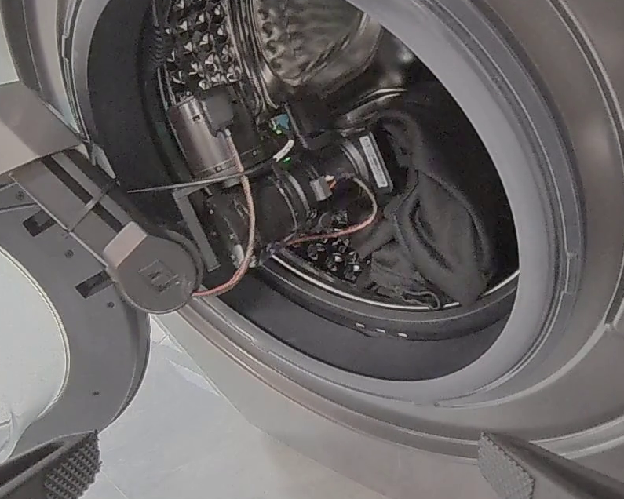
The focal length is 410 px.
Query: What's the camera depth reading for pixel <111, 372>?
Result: 39.4 cm
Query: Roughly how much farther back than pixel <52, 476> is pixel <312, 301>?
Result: 30.7 cm
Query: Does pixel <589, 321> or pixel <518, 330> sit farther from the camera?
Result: Pixel <518, 330>
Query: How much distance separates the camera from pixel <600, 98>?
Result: 9.6 cm
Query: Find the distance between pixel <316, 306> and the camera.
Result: 37.7 cm
